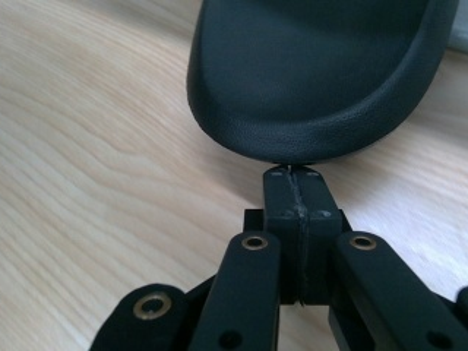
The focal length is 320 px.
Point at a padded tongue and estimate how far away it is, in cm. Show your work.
Location: (313, 69)
Edge pixels: (187, 81), (429, 81)
Apparent size = 429 - 187 = 242 px
Actual size ≈ 7.9 cm
Depth = focal length × actual size / apparent size = 320 × 7.9 / 242 = 10.4 cm
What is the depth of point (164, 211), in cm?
14.2
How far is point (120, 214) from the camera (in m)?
0.15
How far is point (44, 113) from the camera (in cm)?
18.4
